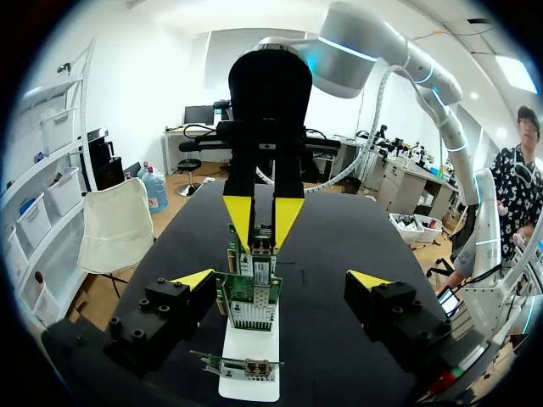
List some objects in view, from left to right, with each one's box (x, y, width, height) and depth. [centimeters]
- large water bottle: [142, 166, 26, 46], 151.9 cm
- black stool: [176, 159, 26, 37], 185.9 cm
- black computer monitor: [184, 105, 31, 20], 256.1 cm
- white storage bin: [389, 214, 34, 30], 152.6 cm
- white storage bin: [414, 215, 28, 28], 156.7 cm

